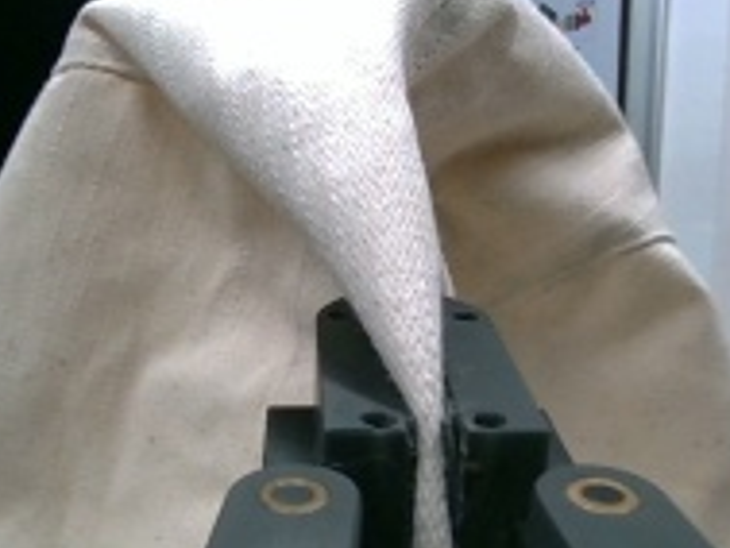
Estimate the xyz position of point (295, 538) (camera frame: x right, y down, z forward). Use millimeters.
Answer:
(-6, 22, 69)

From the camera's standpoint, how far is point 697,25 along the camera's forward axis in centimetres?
151.0

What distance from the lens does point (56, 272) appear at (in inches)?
6.93

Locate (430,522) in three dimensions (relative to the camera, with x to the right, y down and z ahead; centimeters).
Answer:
(0.7, 2.6, 8.7)

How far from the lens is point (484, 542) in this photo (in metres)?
0.085

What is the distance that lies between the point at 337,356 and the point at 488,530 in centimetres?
2.9

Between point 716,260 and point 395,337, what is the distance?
1527 mm

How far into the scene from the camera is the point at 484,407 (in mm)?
88

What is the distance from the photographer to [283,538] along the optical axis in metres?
0.069

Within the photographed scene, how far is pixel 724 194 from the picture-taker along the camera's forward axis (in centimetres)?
150.0

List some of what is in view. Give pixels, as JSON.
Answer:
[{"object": "cap", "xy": [144, 407]}]

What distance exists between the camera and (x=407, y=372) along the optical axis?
94 millimetres

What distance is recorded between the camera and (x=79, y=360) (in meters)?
0.175
